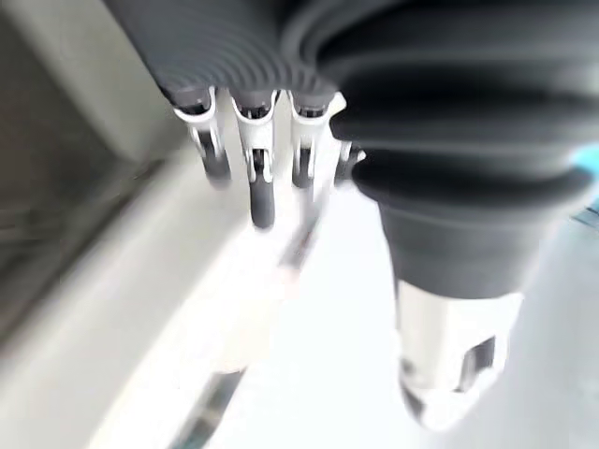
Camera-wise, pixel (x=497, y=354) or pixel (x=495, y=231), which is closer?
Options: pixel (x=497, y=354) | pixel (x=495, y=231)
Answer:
pixel (x=495, y=231)
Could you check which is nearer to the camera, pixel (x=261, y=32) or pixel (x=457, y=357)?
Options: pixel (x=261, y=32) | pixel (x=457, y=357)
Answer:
pixel (x=261, y=32)
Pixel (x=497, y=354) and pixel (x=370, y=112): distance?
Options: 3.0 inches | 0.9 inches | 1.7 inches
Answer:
3.0 inches
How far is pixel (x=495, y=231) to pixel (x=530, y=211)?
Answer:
0.3 inches
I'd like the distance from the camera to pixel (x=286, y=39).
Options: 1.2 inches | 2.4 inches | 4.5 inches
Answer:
2.4 inches
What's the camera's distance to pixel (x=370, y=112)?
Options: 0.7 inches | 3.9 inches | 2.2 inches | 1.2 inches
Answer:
2.2 inches
